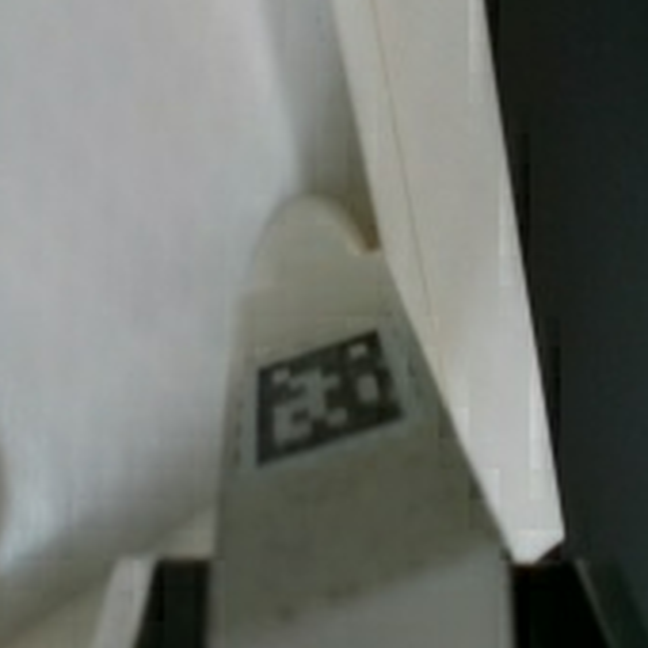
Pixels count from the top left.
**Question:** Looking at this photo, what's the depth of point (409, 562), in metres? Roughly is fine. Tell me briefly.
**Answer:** Depth: 0.06 metres.

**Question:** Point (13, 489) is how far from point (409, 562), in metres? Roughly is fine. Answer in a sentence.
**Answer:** That's roughly 0.13 metres.

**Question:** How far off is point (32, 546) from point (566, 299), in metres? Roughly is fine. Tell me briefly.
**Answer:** About 0.15 metres, straight-line.

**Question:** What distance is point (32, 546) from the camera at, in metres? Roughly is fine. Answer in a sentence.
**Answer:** It's roughly 0.16 metres from the lens.

